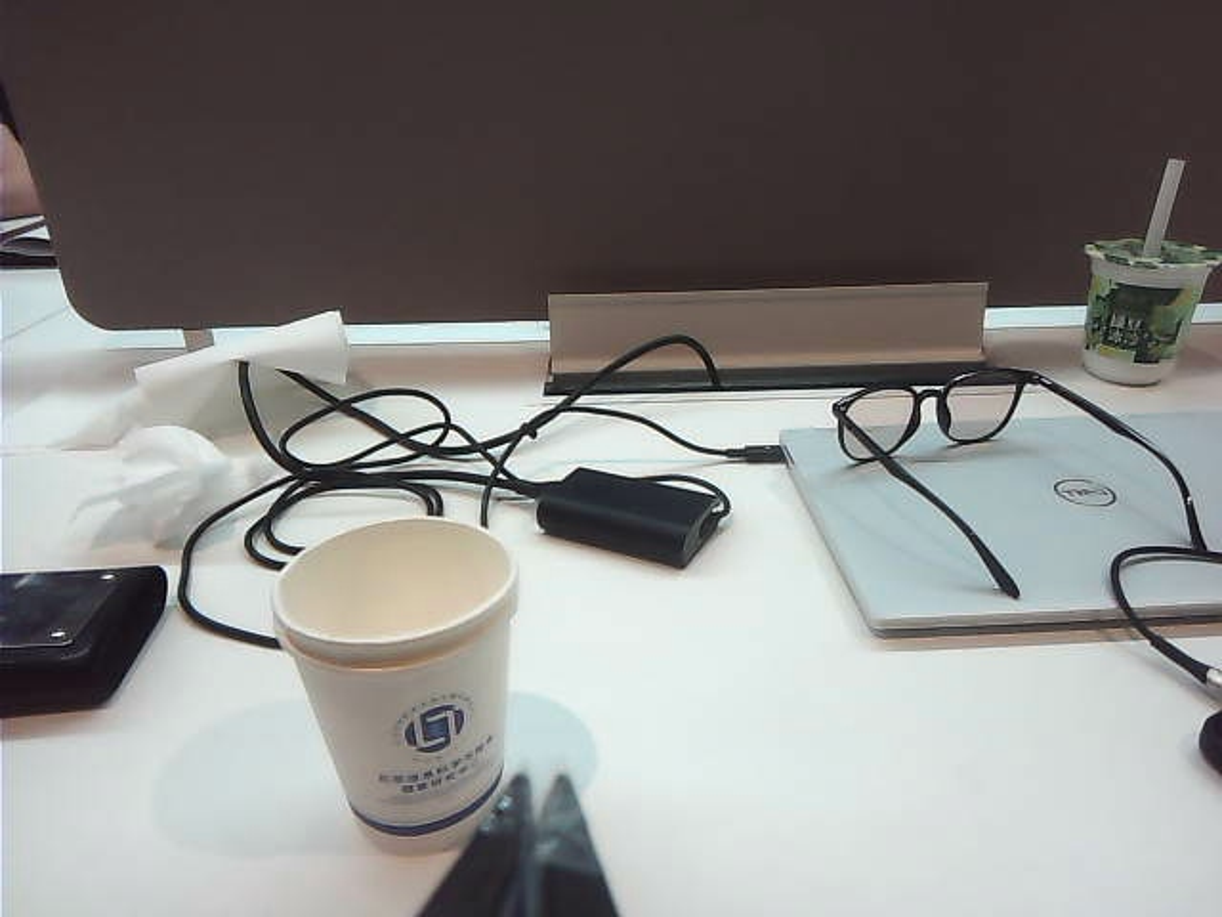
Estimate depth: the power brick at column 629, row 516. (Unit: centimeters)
45.6 cm
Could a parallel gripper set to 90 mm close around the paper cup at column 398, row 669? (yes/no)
yes
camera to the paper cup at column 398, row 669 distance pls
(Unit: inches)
9.7 in
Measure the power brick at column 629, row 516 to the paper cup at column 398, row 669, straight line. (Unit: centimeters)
22.1 cm
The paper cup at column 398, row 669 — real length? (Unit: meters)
0.103 m
